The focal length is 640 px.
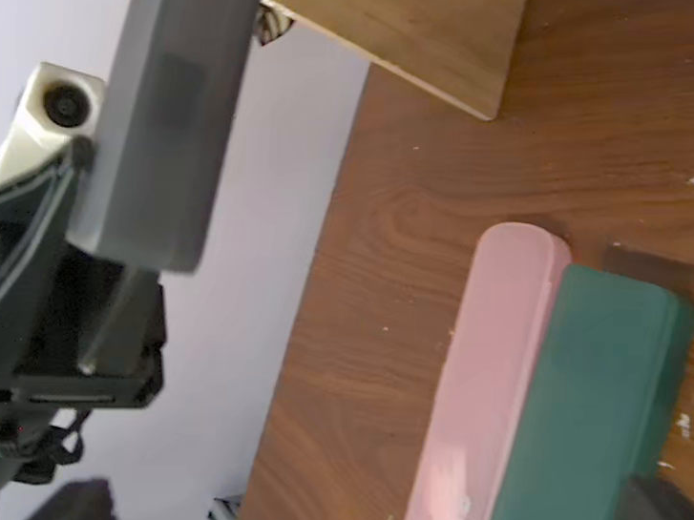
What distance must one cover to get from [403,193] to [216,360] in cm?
30.5

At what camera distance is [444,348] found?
0.499m

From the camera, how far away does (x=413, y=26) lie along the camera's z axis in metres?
0.472

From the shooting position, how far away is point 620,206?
38.5 cm

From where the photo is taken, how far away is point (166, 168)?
0.166 meters

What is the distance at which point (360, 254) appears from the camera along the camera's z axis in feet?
2.136

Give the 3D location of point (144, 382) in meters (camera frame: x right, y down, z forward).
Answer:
(-0.082, 0.045, 0.271)

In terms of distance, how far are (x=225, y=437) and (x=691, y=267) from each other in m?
0.576

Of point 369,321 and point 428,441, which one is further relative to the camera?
point 369,321

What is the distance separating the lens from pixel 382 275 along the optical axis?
1.982 ft

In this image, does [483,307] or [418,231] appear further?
[418,231]

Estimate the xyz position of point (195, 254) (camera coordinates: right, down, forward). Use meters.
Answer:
(-0.040, -0.002, 0.172)

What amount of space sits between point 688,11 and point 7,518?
578 millimetres

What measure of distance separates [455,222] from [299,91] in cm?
32.0

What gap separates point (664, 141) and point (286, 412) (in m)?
0.461

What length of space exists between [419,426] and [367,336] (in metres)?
0.117

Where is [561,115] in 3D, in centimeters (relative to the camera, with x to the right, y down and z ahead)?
(15.3, -9.7, 44.8)

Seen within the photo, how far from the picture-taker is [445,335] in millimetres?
499

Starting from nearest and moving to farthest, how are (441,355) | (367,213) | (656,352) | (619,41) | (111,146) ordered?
(111,146) → (656,352) → (619,41) → (441,355) → (367,213)

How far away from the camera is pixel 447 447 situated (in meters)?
0.440

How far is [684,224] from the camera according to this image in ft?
1.134

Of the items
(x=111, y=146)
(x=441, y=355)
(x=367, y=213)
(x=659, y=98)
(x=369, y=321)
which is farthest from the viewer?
(x=367, y=213)

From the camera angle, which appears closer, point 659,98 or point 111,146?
point 111,146
